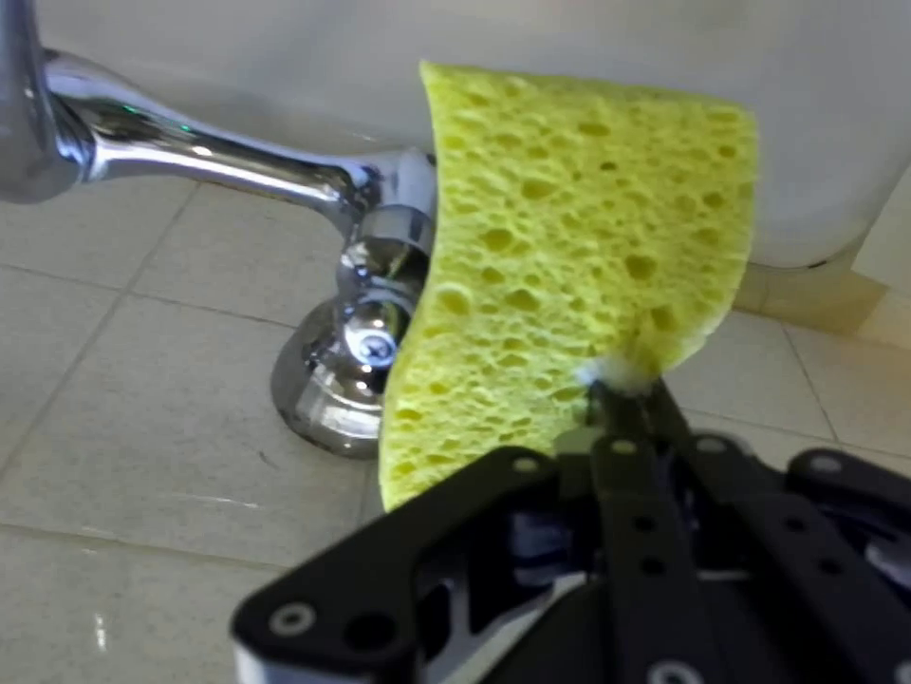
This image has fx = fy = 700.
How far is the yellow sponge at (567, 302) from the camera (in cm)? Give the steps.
True size ~ 6.1 cm
Edge pixels: (424, 287), (721, 320)
Apparent size = sqrt((721 - 424)**2 + (320 - 287)**2) = 299 px
Distance from the camera = focal length * true size / apparent size = 700 * 6.1 / 299 = 14.3 cm
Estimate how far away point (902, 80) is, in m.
0.35
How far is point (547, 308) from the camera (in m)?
0.14
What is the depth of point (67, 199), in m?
0.31
